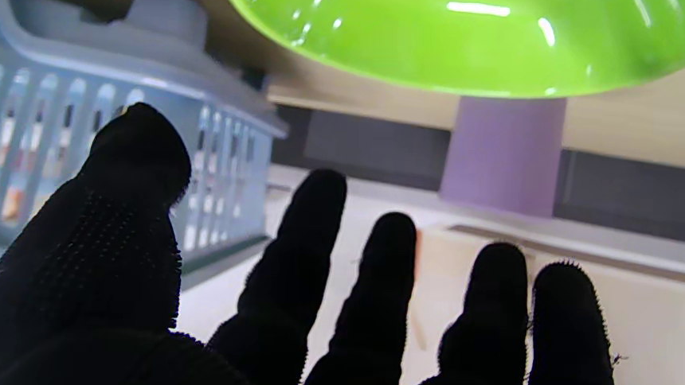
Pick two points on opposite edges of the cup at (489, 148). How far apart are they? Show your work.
Actual size ≈ 6.7 cm
Edges: (450, 143), (559, 158)
Size in the image = √((559 − 450)² + (158 − 143)²) = 110 px
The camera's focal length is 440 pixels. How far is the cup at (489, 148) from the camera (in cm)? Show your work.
Depth = focal length × actual size / size in the image = 440 × 6.7 / 110 = 26.8 cm
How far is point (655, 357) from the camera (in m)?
0.526
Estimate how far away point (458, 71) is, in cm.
20.5
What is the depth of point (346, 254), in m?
0.664
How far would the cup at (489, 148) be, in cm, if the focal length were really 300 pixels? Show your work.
Depth = focal length × actual size / size in the image = 300 × 6.7 / 110 = 18.3 cm
